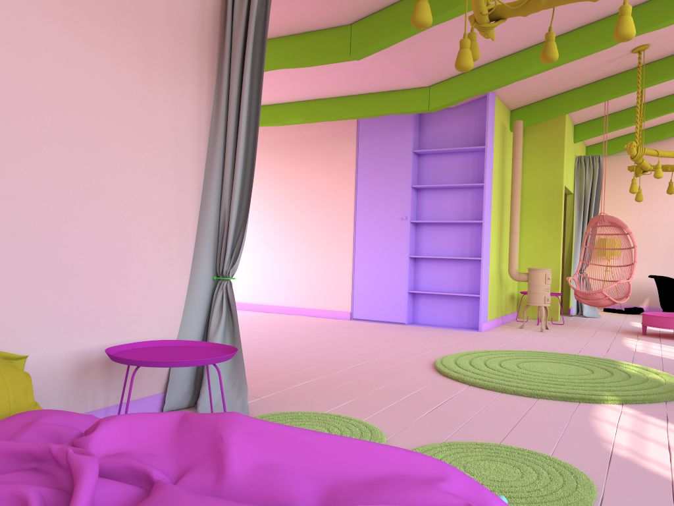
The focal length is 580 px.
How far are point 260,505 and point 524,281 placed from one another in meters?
7.07

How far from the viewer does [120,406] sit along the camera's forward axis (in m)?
2.85

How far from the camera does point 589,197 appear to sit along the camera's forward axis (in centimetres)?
1001

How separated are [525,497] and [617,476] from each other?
60cm

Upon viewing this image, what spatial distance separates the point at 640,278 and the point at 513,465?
33.5ft

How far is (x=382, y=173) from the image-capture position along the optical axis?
8007mm

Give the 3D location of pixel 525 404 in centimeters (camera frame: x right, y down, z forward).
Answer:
(121, 93, 374)

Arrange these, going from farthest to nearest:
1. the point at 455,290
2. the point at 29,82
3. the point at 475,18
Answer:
the point at 455,290 → the point at 475,18 → the point at 29,82

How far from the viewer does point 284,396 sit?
3761 millimetres

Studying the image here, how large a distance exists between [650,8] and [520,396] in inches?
169

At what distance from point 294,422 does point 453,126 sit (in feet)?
18.7

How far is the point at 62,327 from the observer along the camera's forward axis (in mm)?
2723

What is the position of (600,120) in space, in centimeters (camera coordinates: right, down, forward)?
(438, -230, 969)

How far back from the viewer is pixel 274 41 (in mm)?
5475

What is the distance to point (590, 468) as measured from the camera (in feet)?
8.64

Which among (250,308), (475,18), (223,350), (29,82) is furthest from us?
(250,308)

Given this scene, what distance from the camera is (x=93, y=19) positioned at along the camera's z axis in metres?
2.82

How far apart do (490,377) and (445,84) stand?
12.5 ft

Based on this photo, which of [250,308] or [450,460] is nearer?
[450,460]

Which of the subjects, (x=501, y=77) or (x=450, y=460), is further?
(x=501, y=77)

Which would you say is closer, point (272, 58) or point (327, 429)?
point (327, 429)

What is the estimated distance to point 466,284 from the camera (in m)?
7.69

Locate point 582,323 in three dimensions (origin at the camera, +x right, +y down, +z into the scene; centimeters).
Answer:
(374, 96, 888)
